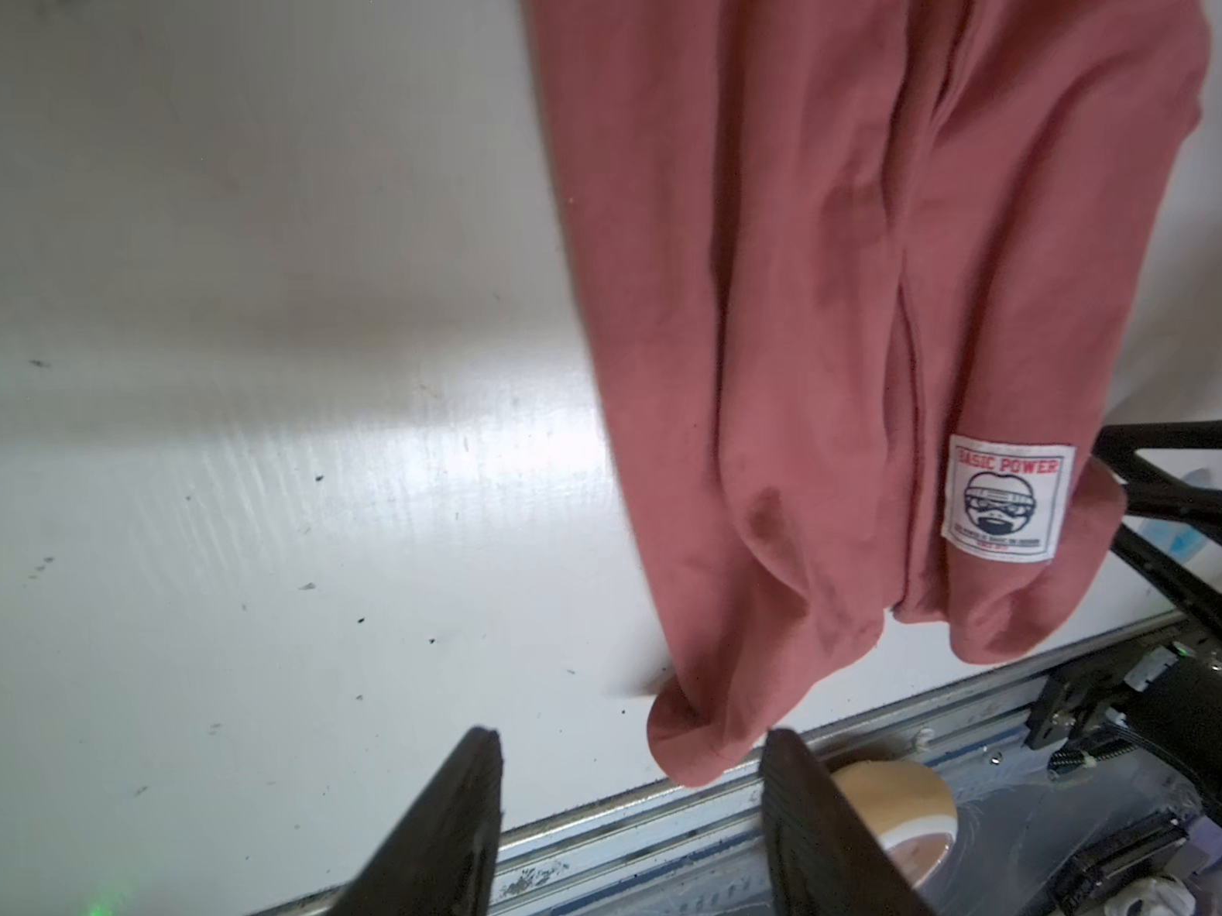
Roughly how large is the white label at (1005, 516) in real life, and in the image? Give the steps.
Real span ≈ 4.3 cm
Edge pixels: (1001, 560), (1012, 445)
Apparent span = √((1012 − 1001)² + (560 − 445)²) = 116 px
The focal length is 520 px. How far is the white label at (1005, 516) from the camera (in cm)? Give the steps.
Depth = focal length × real span / apparent span = 520 × 4.3 / 116 = 19.3 cm
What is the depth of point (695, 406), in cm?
15.8
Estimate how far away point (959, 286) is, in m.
0.169
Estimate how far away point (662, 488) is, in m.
0.168
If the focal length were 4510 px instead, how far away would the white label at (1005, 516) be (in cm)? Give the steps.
Depth = focal length × real span / apparent span = 4510 × 4.3 / 116 = 167.2 cm
